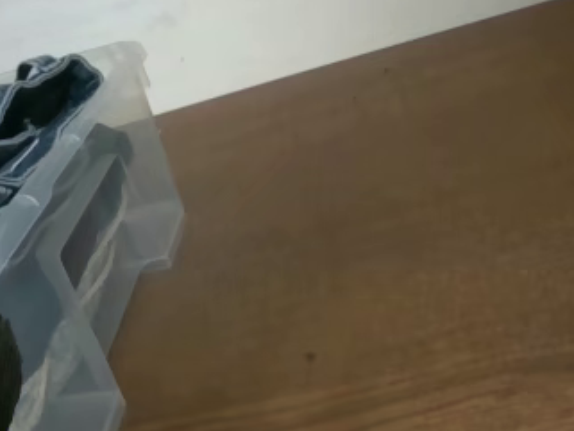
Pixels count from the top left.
The container located at (111, 195) lies roughly 0.290 metres from the fingertips.
